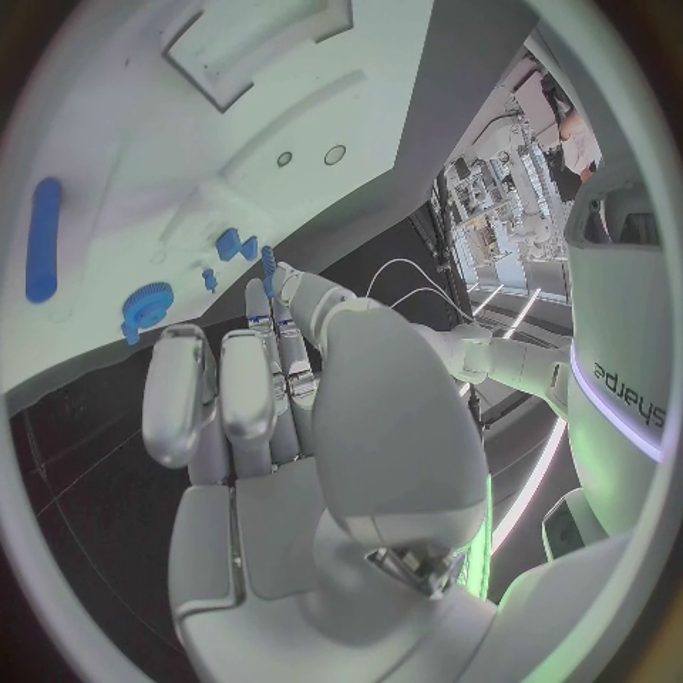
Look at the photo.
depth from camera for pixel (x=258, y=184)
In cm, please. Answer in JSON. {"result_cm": 13.0}
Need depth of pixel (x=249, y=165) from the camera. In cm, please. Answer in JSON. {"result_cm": 10.8}
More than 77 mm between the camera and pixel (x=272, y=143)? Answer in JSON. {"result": true}
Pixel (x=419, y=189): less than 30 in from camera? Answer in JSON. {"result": true}
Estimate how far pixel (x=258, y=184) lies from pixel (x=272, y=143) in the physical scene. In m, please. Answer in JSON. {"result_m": 0.036}
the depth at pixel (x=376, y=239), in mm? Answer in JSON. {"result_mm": 627}
